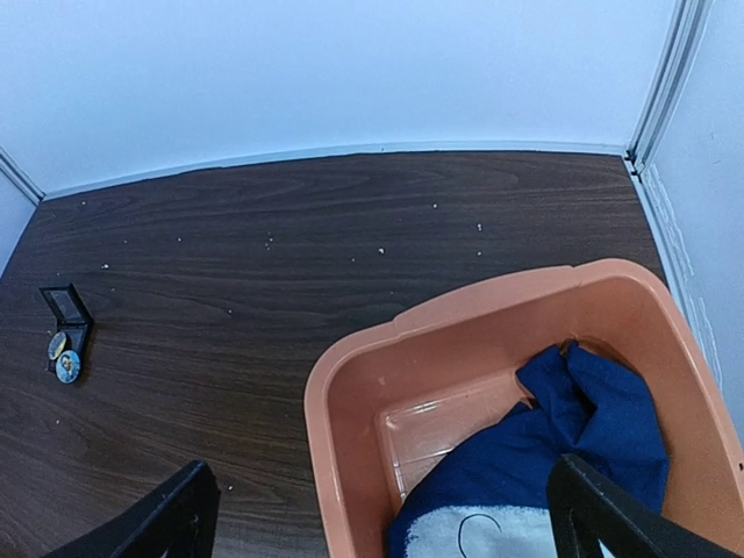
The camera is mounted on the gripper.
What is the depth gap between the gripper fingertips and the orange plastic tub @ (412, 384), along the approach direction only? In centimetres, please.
approx. 18.9 centimetres
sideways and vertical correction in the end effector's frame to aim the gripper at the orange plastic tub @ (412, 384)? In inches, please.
right 1.0 inches, down 4.7 inches
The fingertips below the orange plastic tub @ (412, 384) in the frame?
yes
